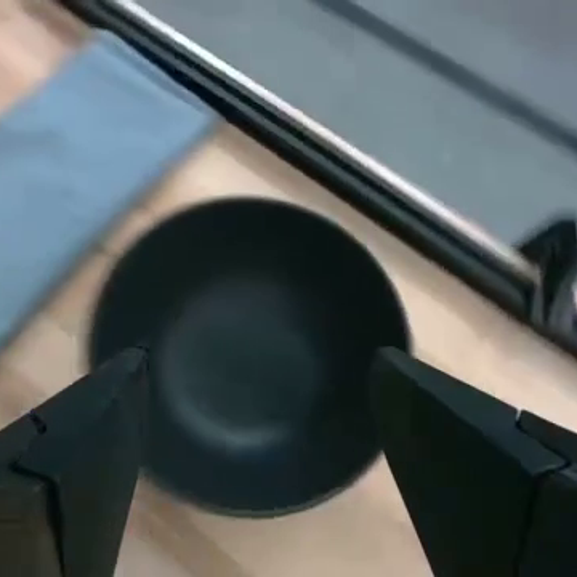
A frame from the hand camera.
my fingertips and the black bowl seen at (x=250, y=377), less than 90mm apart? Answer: no
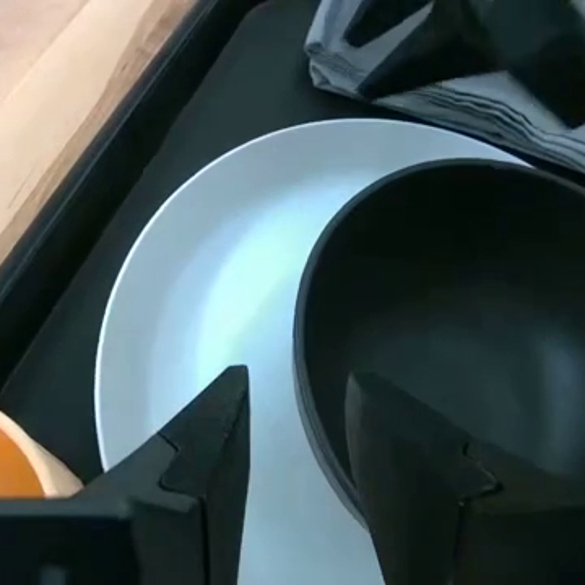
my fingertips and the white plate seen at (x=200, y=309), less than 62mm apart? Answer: no
